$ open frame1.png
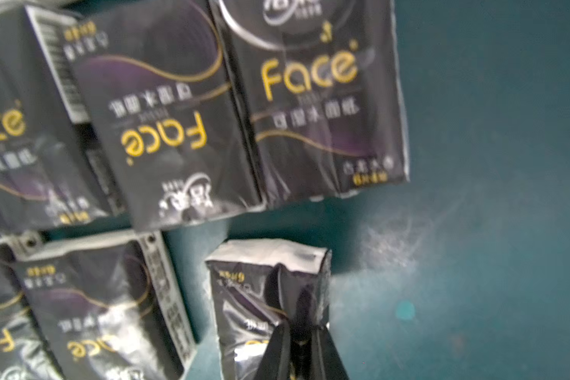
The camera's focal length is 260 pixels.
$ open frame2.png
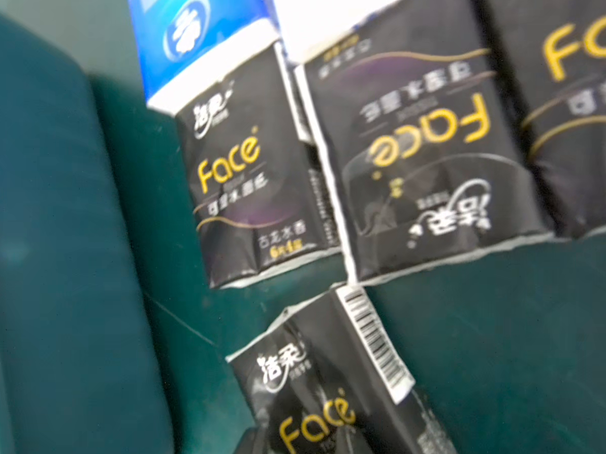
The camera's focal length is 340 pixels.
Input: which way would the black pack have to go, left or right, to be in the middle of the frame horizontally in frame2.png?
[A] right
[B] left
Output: [B]
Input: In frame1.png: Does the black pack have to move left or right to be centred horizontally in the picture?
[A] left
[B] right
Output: [B]
